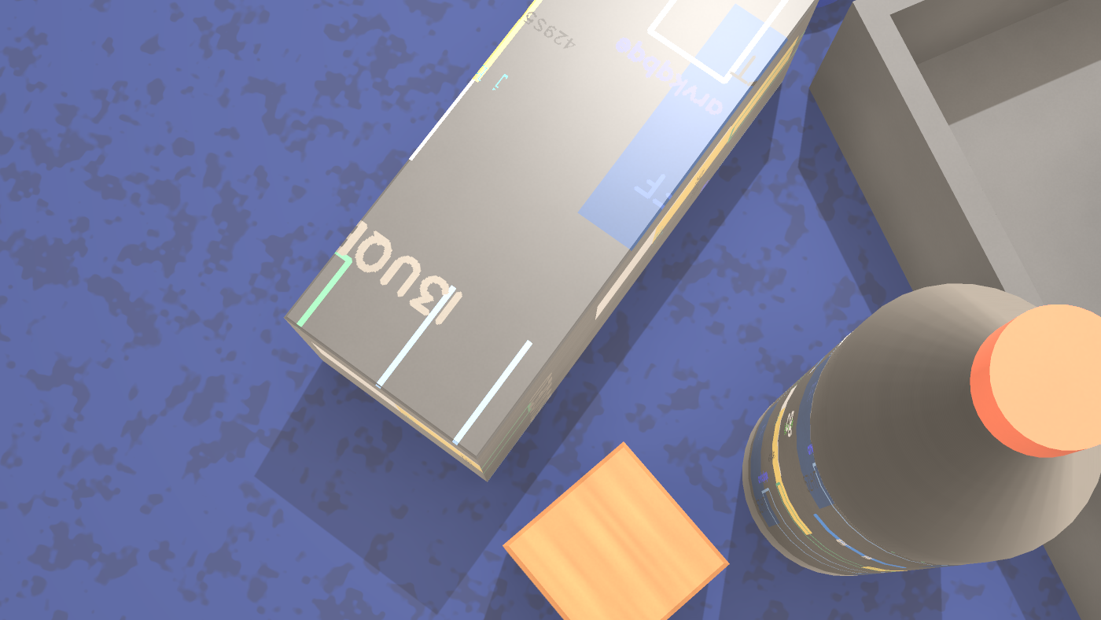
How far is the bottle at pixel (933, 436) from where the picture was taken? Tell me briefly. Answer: 30.6 cm or so.
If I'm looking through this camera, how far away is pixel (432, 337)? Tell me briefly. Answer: The depth is 41.6 cm.
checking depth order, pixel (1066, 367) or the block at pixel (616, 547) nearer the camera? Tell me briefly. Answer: That's pixel (1066, 367).
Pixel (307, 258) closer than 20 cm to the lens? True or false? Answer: false
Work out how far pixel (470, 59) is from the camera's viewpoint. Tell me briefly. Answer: I'd estimate 51.6 cm.
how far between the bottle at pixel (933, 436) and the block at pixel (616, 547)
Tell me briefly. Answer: Roughly 14.5 cm.
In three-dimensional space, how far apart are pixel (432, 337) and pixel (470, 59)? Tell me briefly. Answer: They're about 14.4 cm apart.
